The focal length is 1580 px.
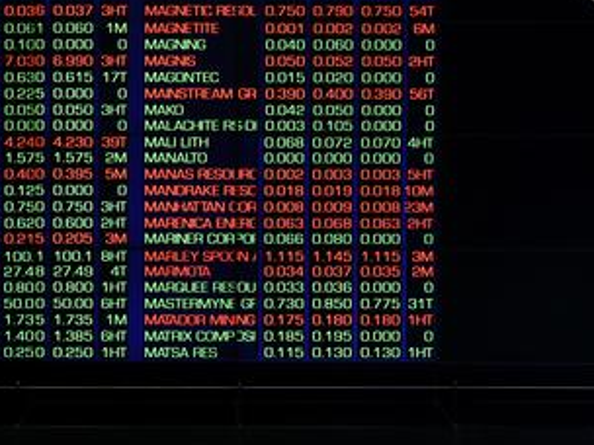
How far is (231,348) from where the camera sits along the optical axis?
6436 millimetres

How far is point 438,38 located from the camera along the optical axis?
6415 millimetres

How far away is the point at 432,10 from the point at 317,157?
755 millimetres

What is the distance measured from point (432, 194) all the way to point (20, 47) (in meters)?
1.77

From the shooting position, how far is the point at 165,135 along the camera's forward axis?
6.36 metres

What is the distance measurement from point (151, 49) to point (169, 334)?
1157 millimetres

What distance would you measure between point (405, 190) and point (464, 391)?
882 millimetres

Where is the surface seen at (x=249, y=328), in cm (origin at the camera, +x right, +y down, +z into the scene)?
(-19, 43, 643)

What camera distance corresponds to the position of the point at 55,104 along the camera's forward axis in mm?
6359

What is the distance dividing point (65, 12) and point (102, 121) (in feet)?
1.52

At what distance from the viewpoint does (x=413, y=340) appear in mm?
6444

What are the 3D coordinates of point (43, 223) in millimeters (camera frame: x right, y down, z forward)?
(-1023, 4, 6372)

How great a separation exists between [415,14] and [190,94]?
3.17 ft

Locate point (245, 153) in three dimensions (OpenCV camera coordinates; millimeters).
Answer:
(-210, -281, 6392)

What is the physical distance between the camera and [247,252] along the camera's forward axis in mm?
6401

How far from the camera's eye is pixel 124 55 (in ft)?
20.8

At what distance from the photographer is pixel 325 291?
6.42m

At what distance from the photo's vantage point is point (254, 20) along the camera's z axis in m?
6.38
